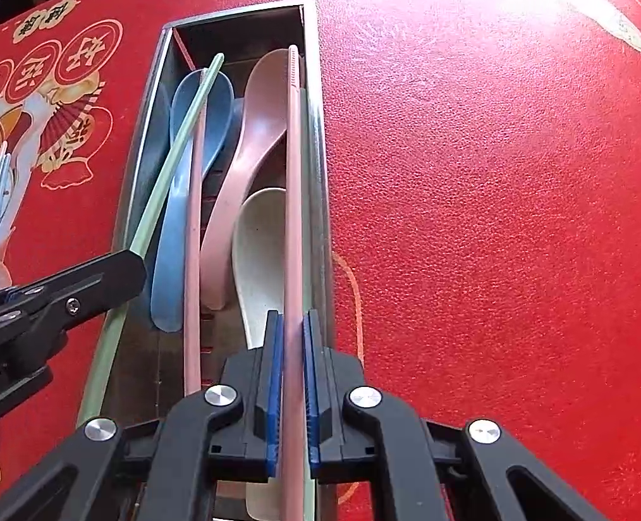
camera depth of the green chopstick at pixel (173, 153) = 167 millimeters
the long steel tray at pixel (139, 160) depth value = 171 millimeters
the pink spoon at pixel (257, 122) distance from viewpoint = 200 millimeters
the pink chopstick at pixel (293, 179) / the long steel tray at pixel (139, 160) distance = 82 millimeters
